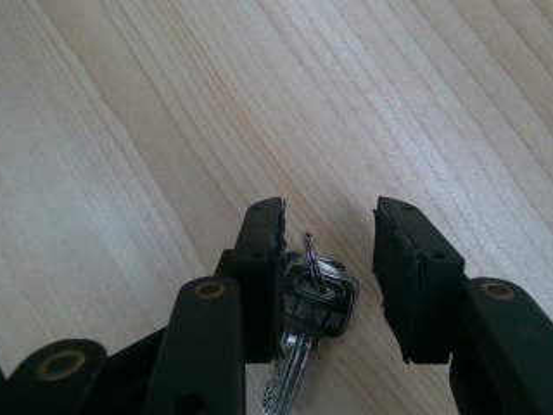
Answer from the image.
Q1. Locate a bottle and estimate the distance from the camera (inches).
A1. I can't see the bottle here.

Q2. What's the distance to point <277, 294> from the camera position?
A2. 3.1 inches

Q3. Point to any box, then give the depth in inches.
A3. The camera can't see the box from here.

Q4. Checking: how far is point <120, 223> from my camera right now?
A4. 5.6 inches

